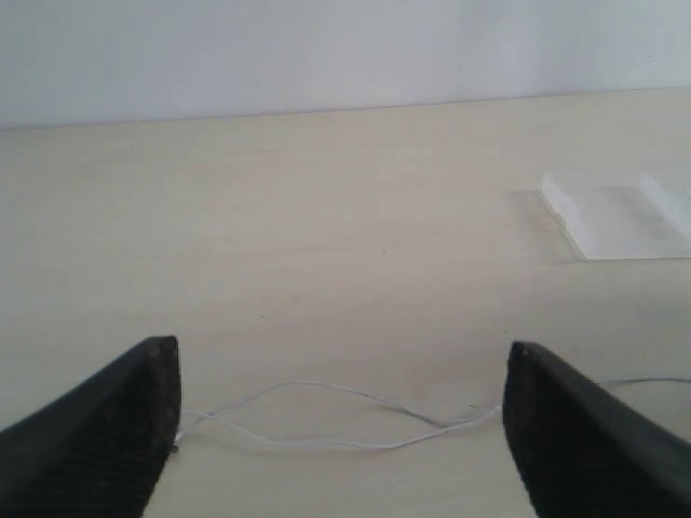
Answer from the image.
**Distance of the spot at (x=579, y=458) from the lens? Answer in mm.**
88

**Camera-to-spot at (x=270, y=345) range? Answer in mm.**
351

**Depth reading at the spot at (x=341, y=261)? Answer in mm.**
423

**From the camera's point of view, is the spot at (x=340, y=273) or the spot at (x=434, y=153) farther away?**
spot at (x=434, y=153)

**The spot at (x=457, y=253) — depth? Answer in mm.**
429

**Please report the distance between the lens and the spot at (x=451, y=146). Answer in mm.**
585

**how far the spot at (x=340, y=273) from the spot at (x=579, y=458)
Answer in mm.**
325

